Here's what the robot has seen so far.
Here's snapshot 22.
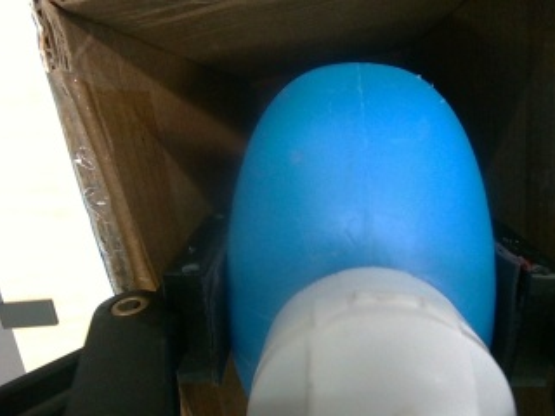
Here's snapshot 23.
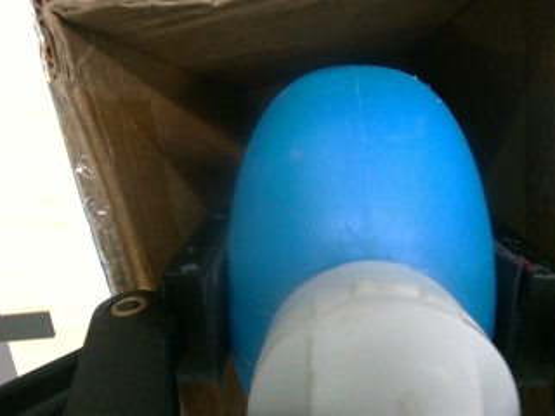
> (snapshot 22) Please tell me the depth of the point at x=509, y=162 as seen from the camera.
100 mm
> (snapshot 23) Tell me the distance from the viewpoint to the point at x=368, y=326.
48 mm
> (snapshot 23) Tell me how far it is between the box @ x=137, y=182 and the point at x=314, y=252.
45 mm
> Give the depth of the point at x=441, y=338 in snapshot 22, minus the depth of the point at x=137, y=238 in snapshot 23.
-36 mm
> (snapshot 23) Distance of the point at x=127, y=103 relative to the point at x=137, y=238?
30 mm
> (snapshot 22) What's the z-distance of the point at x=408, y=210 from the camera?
64 mm
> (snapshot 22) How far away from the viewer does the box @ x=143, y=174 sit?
89 mm
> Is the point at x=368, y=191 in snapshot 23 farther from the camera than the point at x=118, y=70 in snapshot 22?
no
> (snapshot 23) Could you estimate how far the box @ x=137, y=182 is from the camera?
86 mm
